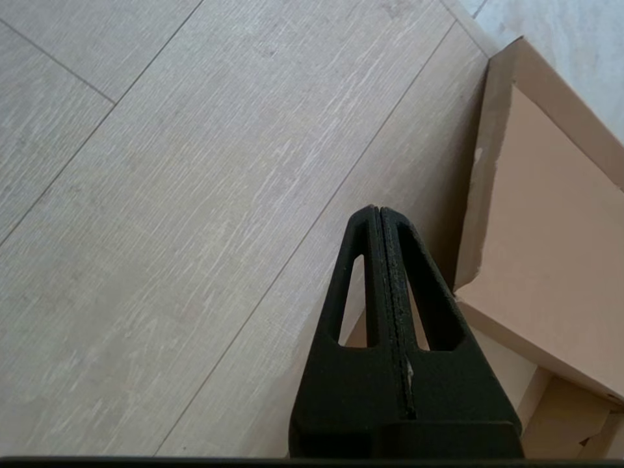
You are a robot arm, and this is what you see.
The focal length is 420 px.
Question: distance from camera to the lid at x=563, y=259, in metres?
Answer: 0.417 m

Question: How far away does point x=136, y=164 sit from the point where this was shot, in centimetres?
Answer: 35.0 cm

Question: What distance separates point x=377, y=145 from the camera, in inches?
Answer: 16.9 in

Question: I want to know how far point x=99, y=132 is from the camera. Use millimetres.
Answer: 339 mm

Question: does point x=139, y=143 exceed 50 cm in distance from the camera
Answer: no

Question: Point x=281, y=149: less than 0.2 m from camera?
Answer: no

